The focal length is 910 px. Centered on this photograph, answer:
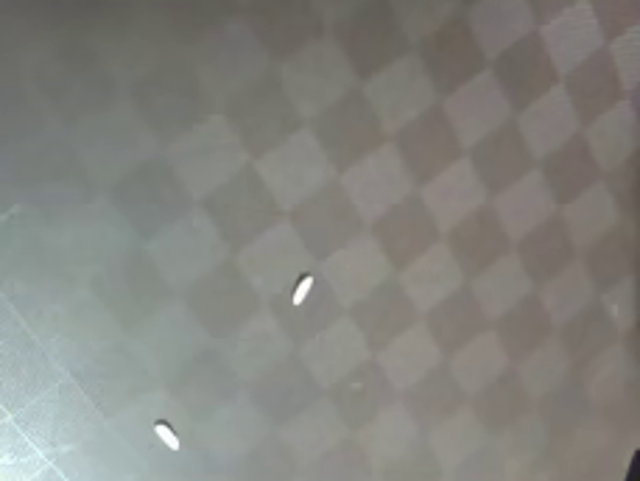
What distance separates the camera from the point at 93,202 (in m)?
0.154

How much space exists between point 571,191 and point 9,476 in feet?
0.414

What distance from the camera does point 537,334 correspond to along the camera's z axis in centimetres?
20.6

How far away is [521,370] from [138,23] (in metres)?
0.114

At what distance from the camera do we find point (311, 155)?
0.556 ft

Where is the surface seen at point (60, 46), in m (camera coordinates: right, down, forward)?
(-0.043, -0.032, 0.144)

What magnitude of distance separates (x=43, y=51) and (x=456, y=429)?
0.393ft

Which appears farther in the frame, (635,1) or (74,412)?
(635,1)

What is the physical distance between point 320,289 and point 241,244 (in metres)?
0.020

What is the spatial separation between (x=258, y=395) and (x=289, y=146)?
0.050 m

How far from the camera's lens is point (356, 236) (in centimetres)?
17.9

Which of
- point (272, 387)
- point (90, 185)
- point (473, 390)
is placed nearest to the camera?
point (90, 185)

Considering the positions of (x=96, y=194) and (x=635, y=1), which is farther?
(x=635, y=1)

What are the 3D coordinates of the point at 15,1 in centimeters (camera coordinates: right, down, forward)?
(-4.9, -3.8, 13.8)

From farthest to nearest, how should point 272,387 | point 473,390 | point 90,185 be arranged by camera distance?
point 473,390 > point 272,387 > point 90,185

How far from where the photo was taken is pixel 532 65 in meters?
0.184

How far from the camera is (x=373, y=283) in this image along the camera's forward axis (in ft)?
0.604

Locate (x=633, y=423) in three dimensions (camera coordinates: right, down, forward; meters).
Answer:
(0.072, 0.042, 0.227)

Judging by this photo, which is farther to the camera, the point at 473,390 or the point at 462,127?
the point at 473,390

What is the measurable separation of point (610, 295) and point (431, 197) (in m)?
0.054

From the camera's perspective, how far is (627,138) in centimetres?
20.0

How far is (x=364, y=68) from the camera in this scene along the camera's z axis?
16.9 centimetres

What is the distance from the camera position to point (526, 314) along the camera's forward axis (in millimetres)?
203
